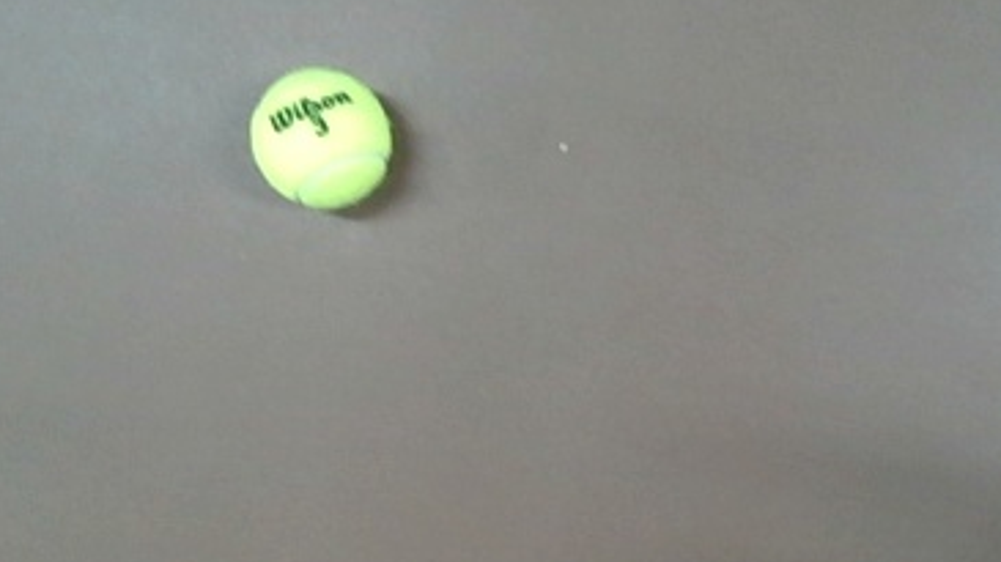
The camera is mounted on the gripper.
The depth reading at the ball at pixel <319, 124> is 512 mm.
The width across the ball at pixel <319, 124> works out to 70 mm.
